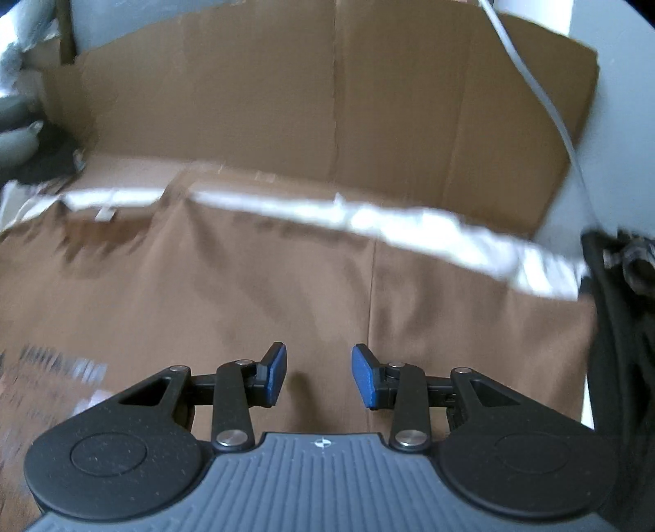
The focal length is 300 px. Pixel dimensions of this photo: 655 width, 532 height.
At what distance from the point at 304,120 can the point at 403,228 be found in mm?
150

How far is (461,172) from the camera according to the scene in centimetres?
24.9

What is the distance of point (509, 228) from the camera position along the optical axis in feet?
0.864

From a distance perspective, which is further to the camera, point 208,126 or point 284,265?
point 208,126

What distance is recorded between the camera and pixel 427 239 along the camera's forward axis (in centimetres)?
22.8

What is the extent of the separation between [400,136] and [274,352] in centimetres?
22.5

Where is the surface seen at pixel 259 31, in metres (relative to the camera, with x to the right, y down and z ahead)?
(-0.066, -0.239, 0.218)

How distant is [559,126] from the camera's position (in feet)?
0.548

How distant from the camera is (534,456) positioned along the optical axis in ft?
0.143

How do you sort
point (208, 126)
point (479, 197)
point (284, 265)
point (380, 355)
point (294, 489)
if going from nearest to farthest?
point (294, 489), point (380, 355), point (284, 265), point (479, 197), point (208, 126)

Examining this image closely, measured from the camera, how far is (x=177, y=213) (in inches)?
9.75

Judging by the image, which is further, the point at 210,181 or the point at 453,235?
the point at 210,181

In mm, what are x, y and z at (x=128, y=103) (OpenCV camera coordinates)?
(-306, -270, 339)

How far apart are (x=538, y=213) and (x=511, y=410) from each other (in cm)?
25.2

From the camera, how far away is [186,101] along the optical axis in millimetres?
308

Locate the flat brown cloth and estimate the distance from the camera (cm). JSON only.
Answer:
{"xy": [246, 287], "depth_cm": 20.2}

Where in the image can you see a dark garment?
[618,348]

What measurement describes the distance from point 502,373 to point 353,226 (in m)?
0.156

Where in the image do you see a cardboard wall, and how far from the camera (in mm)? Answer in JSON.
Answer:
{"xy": [328, 102], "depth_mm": 253}

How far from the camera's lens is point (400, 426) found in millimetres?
62

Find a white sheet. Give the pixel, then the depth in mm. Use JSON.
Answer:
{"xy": [409, 221], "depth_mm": 242}
